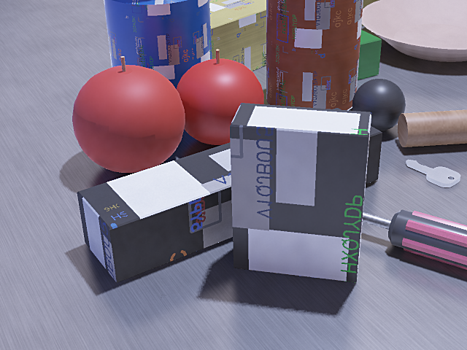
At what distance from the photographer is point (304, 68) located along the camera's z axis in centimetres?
53.8

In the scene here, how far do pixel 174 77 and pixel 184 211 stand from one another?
181mm

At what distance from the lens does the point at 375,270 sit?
40.1cm

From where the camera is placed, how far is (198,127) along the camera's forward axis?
0.504 meters

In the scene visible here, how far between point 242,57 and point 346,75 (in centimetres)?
12.1

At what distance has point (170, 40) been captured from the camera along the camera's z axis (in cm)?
53.6

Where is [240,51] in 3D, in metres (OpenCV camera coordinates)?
(0.006, -0.110, 0.631)

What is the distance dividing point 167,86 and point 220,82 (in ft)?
0.130

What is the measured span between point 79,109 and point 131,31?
9.5cm

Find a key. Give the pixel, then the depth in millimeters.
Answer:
(436, 174), 483 millimeters

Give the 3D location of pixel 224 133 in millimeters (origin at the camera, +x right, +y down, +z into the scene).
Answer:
(-6, -29, 504)

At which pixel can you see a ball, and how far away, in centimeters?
[380,103], 52.0 centimeters

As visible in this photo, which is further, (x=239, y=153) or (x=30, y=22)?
(x=30, y=22)

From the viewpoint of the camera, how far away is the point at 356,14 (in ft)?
1.738

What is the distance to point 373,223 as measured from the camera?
42.1 cm

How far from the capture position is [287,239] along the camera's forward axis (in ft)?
1.268

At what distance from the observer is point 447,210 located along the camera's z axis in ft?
1.480

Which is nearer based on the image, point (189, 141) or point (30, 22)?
point (189, 141)

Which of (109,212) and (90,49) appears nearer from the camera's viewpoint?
(109,212)
